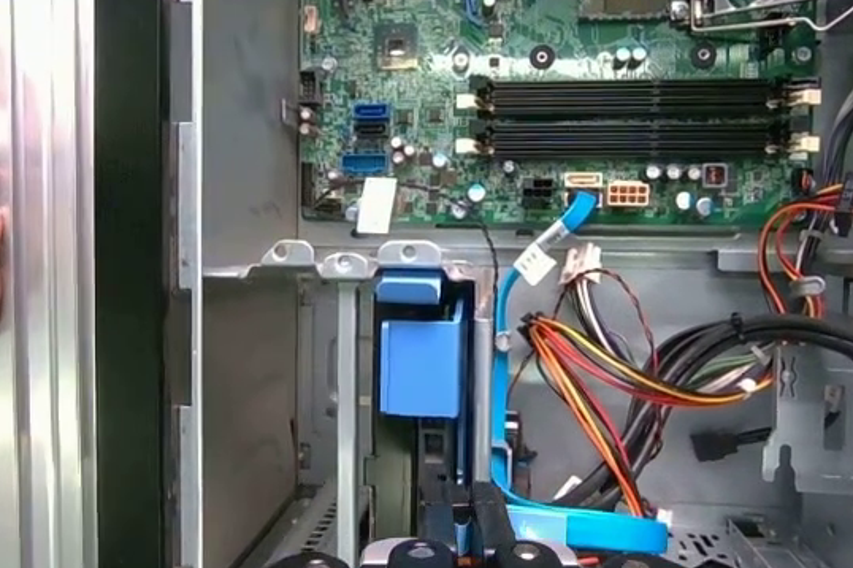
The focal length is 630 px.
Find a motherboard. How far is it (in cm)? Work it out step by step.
Position in the image: (508, 59)
Opposite edges: (302, 53), (815, 53)
Span in the image = 815 - 302 = 513 px
Actual span ~ 24.3 cm
Depth = focal length * actual span / span in the image = 630 * 24.3 / 513 = 29.8 cm
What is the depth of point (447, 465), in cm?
17.6
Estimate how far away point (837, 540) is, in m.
0.265
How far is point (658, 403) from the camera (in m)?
0.241
